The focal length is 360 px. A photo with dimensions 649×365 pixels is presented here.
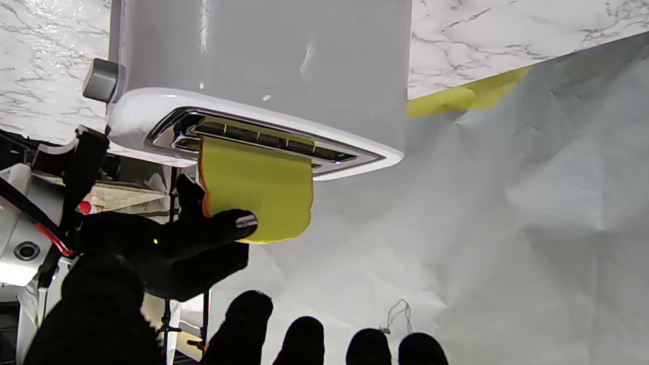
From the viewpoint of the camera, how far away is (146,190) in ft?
5.283

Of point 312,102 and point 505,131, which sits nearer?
point 312,102

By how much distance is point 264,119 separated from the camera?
0.215 meters

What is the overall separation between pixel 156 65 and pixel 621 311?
73.8 centimetres

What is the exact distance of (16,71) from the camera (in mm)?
484

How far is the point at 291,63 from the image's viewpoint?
0.728 ft

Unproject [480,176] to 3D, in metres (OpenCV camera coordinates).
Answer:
(0.330, -0.011, 0.825)

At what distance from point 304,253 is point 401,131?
696 mm

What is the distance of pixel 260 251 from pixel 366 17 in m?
0.825

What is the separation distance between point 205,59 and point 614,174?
74.6 cm

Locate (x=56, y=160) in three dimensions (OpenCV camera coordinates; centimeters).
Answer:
(-17.8, -1.5, 22.1)

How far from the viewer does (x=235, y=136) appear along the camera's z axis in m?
0.250

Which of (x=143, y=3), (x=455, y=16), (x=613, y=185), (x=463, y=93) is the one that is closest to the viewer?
(x=143, y=3)

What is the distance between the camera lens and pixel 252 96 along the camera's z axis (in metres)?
0.205

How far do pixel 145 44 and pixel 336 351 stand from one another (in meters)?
0.865

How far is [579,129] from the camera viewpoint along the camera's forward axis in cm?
73.5

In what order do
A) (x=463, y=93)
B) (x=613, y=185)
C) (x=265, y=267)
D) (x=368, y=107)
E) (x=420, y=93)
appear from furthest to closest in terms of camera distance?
(x=265, y=267), (x=463, y=93), (x=613, y=185), (x=420, y=93), (x=368, y=107)

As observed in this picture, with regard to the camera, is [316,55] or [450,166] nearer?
[316,55]

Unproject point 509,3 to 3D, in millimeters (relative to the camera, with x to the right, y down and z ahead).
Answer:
(172, -168, 380)

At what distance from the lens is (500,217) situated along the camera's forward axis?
0.792m

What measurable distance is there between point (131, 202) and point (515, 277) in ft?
5.915

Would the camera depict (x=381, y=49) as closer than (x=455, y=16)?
Yes

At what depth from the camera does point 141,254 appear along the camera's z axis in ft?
0.808
